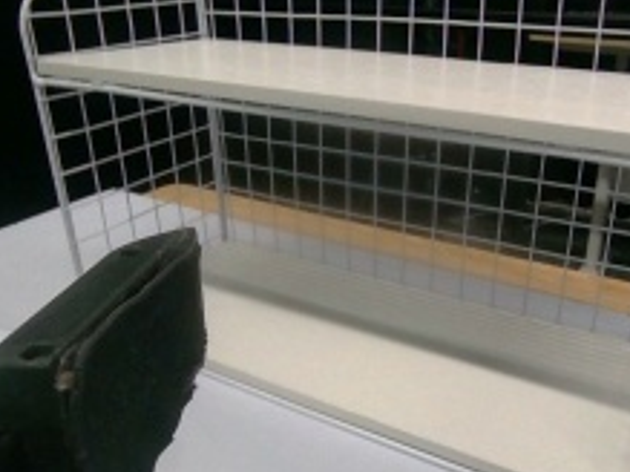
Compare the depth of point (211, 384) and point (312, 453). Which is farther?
point (211, 384)
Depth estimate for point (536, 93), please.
306 millimetres
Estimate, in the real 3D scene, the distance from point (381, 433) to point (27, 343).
322 millimetres
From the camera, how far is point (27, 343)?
68 millimetres
